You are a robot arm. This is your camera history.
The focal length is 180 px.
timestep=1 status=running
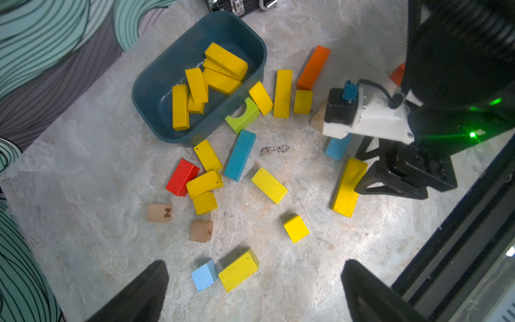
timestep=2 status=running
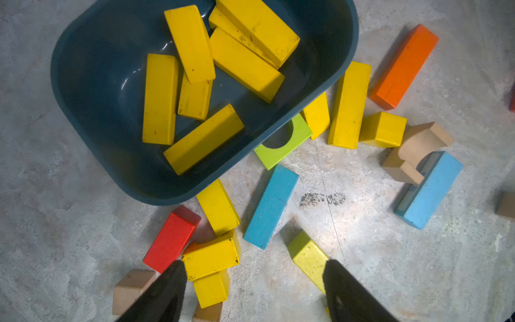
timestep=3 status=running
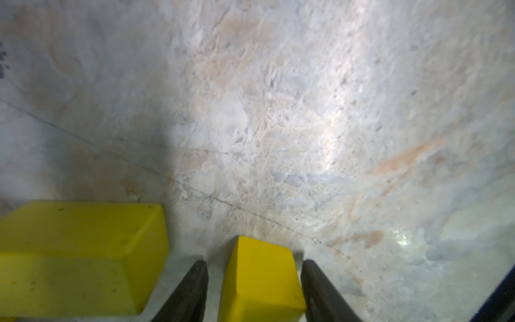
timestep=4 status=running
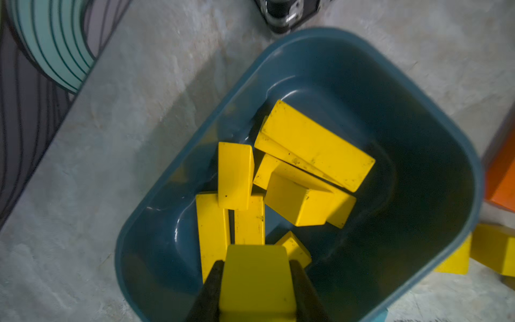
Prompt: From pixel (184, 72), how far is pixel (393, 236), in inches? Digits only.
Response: 9.4

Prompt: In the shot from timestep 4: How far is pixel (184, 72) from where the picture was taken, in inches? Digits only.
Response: 7.6

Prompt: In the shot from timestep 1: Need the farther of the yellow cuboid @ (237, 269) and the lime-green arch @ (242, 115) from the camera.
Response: lime-green arch

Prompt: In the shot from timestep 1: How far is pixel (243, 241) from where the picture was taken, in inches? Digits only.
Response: 12.3

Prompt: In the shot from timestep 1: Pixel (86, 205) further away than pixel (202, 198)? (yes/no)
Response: yes

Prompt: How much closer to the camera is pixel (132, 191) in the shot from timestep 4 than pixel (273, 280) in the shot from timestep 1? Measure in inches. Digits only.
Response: 3.2

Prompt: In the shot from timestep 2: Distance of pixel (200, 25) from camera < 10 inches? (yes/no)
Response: yes

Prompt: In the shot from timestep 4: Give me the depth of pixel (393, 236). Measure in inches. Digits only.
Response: 5.5

